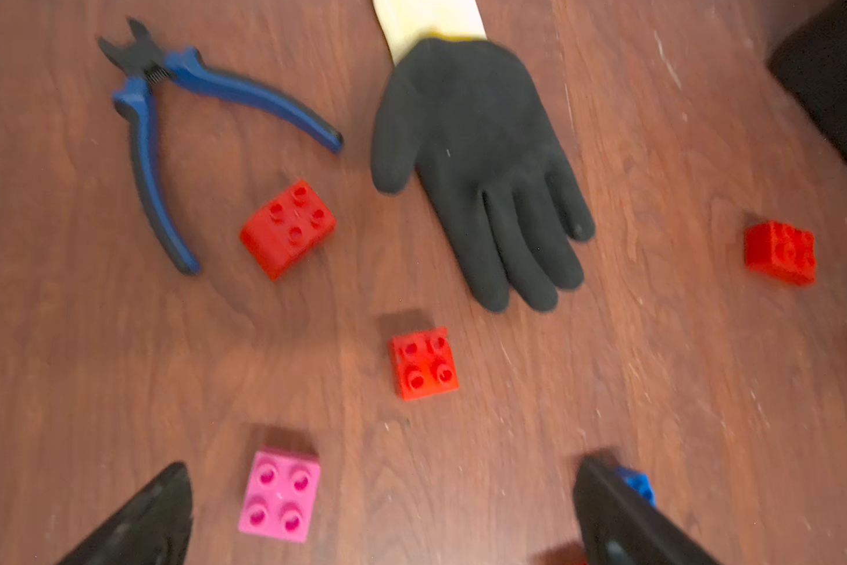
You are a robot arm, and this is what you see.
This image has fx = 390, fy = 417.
> A horizontal line sweeps up the photo from the bottom edge. Which of the red lego brick near [292, 224] or the black glove does it touch first? Format: JSON
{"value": "the red lego brick"}
> If a scanner moves across this frame right to left, which of the pink brick near [284, 476] or the black glove gets scanned earlier? Format: JSON
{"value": "the black glove"}
> Trimming the picture strip by strip from its top, does the pink brick near [284, 476] survive longer than the red lego brick near [292, 224]? Format: JSON
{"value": "yes"}
> Shove the pink brick near [284, 476] toward the black glove: does it go left or right in this picture? Format: JSON
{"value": "right"}
